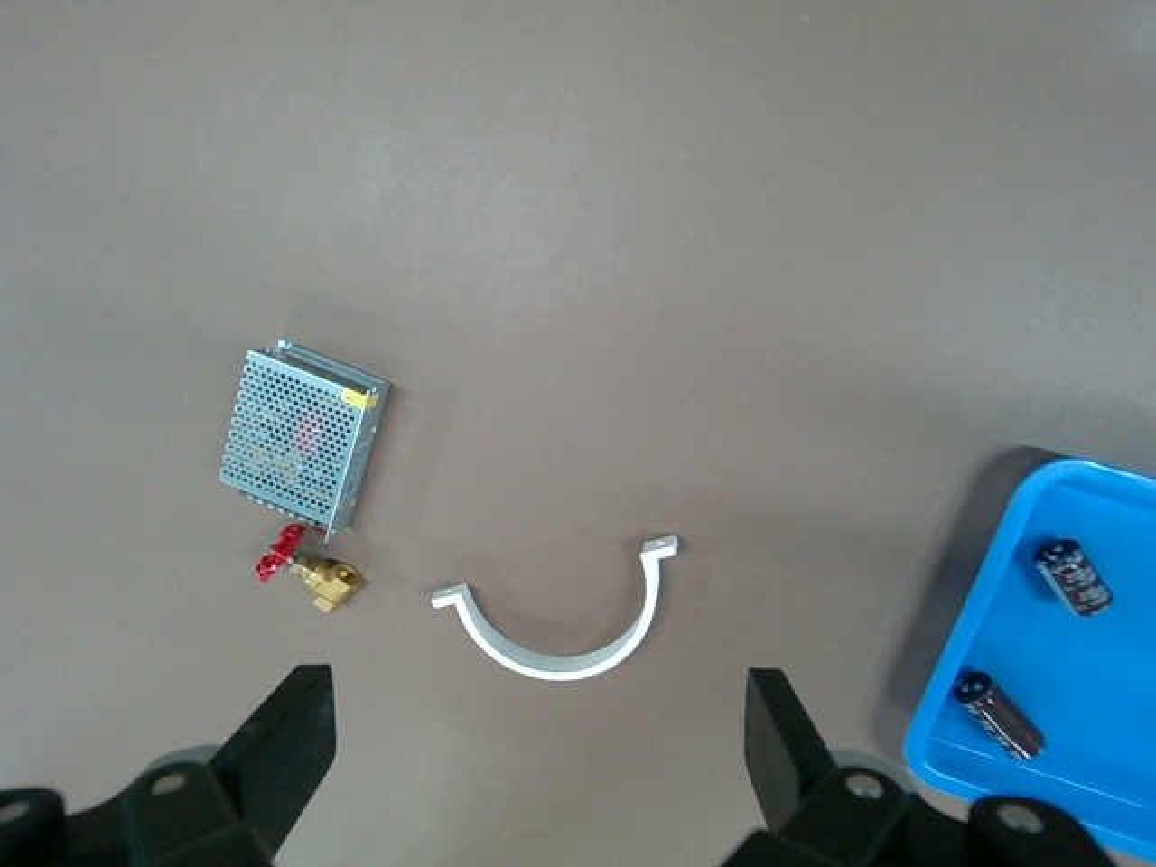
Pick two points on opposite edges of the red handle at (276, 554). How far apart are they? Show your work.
True span ≈ 4.9 cm
Opposite edges: (261, 576), (300, 524)
Span in the image = √((300 - 261)² + (576 - 524)²) = 65 px
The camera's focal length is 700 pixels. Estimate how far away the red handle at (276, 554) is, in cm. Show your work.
Distance = focal length × true span / span in the image = 700 × 4.9 / 65 = 52.8 cm
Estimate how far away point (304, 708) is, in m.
0.14
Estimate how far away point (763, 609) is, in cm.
53.9
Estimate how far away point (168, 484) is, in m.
0.59
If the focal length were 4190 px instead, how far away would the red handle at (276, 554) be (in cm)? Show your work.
Distance = focal length × true span / span in the image = 4190 × 4.9 / 65 = 315.9 cm
